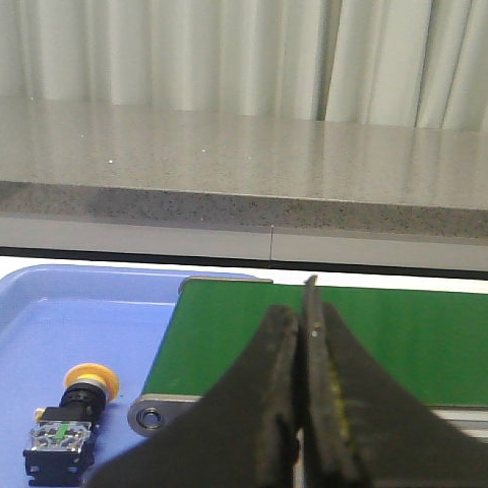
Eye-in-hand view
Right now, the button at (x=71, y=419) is 27.0 centimeters from the gripper tips.
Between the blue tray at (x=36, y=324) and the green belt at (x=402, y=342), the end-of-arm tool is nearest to the green belt.
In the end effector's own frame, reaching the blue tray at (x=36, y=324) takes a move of 23.8 centimeters left, 17.8 centimeters down and 31.0 centimeters forward.
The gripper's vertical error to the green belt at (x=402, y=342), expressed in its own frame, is 13.9 centimeters down.
